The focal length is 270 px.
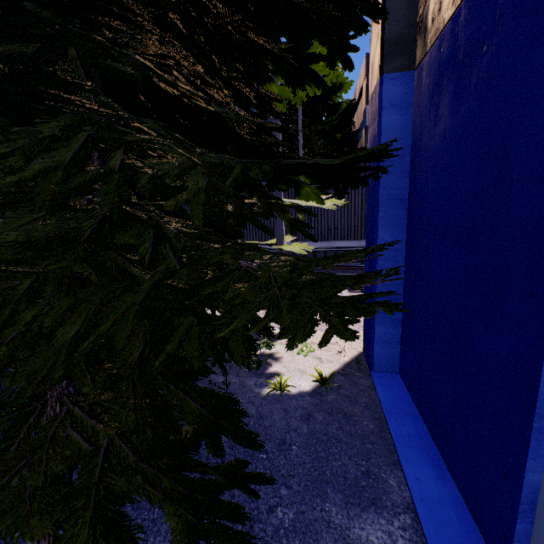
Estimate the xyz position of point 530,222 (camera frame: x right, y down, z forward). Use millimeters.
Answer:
(1799, -346, 1891)

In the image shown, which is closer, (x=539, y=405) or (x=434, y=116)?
(x=539, y=405)

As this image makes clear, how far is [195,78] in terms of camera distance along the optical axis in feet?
12.6

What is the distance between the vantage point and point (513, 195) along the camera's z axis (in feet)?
6.73

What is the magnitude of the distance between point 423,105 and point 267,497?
529 cm

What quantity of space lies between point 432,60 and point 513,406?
3.98 m

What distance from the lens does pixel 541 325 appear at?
180 centimetres

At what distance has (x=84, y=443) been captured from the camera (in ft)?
4.63

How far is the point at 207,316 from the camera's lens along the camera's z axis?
2.21 m

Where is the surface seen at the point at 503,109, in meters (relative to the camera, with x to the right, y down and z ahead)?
(1.83, -1.29, 2.15)

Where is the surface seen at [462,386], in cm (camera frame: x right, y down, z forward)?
(197, 118, 281)

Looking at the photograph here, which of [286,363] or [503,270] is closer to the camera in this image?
[503,270]

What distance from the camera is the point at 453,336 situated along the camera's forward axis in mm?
2994

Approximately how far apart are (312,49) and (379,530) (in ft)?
20.0

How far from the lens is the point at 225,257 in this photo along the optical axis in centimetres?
252

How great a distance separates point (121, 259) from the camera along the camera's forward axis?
229 cm

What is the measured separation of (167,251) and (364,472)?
3.40 metres

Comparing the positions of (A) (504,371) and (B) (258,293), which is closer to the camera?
(B) (258,293)

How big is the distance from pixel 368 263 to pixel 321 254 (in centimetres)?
680

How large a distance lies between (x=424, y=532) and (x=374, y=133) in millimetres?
5231

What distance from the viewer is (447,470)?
10.4ft

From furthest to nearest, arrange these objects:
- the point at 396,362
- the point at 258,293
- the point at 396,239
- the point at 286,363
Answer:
the point at 286,363
the point at 396,362
the point at 396,239
the point at 258,293

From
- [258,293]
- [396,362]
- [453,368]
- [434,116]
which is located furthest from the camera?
[396,362]
